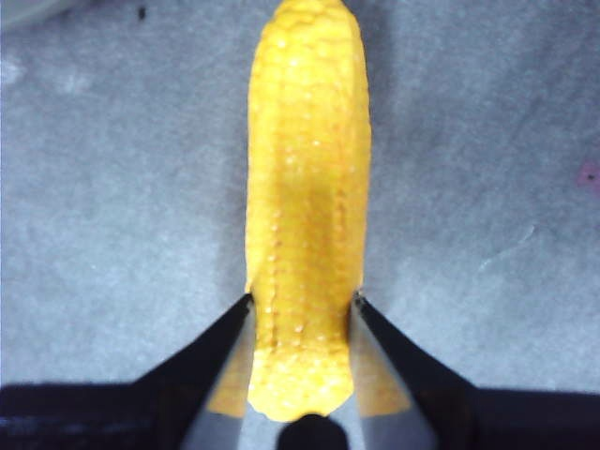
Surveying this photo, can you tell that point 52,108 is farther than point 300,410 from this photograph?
Yes

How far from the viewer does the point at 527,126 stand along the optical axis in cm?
13.8

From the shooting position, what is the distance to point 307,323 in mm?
119

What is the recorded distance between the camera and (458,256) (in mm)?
150

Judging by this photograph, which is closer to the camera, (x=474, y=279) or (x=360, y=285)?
(x=360, y=285)

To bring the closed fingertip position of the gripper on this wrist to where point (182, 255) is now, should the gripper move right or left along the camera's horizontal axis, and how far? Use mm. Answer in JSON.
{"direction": "left", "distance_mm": 47}

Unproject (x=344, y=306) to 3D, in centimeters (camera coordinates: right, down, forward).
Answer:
(1.1, 2.4, 12.1)

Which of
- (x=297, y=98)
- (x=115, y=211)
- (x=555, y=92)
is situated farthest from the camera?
(x=115, y=211)

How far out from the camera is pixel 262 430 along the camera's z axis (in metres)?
0.176

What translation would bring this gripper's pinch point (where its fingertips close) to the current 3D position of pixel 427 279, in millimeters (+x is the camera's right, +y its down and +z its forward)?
(44, -5, 20)

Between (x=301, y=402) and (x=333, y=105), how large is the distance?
8.4 centimetres

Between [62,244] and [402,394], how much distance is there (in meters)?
0.142

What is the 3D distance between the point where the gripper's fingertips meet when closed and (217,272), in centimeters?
4.3

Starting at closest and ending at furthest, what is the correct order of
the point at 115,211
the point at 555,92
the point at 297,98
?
the point at 297,98
the point at 555,92
the point at 115,211

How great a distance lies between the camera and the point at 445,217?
0.484 feet

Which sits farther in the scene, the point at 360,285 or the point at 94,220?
the point at 94,220

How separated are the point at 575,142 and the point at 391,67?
64 millimetres

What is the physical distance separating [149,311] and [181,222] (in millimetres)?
40

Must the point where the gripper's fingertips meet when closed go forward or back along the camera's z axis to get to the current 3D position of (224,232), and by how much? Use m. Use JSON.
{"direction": "forward", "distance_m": 0.022}

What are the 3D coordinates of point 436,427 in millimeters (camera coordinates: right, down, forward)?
(18, 29, 60)

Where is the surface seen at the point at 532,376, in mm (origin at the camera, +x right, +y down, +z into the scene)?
(85, 57, 160)

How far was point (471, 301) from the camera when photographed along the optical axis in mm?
154

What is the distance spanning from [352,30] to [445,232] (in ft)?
0.245

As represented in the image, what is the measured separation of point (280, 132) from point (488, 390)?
0.263 ft

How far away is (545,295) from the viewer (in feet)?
0.496

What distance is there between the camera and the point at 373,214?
149mm

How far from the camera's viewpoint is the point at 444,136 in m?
0.141
